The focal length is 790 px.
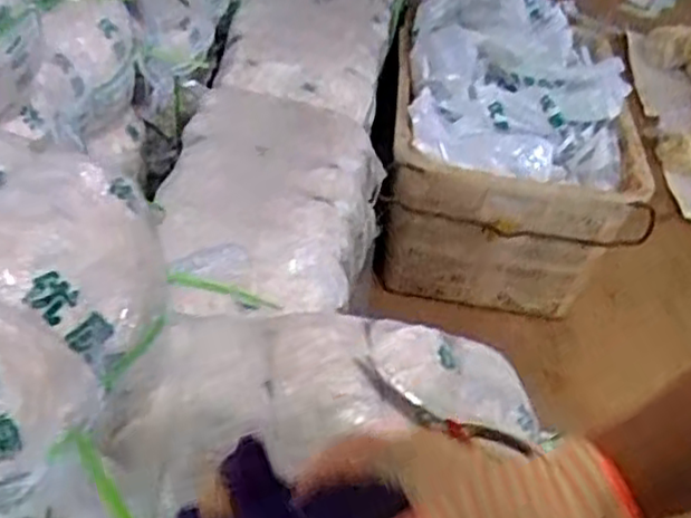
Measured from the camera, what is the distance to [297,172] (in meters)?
1.15

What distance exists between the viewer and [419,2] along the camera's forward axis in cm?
181.3

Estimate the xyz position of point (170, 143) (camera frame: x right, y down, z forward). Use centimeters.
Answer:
(-31.4, -20.7, 140.1)

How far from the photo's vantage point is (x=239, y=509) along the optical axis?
0.37 meters

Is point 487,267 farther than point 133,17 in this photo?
Yes

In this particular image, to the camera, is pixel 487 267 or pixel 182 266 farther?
pixel 487 267

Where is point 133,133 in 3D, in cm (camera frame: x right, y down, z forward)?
(-35.2, -20.8, 129.4)

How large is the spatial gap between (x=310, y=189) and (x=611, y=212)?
2.306 feet

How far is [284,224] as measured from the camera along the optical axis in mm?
1058

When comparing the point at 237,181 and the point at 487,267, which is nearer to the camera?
the point at 237,181

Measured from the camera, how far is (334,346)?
68.8 cm

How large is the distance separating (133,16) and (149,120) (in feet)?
0.64

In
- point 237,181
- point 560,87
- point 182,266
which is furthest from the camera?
point 560,87

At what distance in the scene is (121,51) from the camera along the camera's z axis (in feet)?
3.91

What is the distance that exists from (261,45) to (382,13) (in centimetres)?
32.7

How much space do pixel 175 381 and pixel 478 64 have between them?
116.2cm

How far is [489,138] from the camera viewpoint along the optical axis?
1.54m

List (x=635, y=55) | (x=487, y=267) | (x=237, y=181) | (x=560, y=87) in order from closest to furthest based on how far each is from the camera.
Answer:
(x=237, y=181) → (x=560, y=87) → (x=487, y=267) → (x=635, y=55)

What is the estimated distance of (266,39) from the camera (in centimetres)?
145.1

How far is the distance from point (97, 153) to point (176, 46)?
0.755 ft

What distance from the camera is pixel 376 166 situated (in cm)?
134.5

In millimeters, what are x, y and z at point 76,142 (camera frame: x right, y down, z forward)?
(-399, -173, 1148)

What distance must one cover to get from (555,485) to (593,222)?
1226 mm
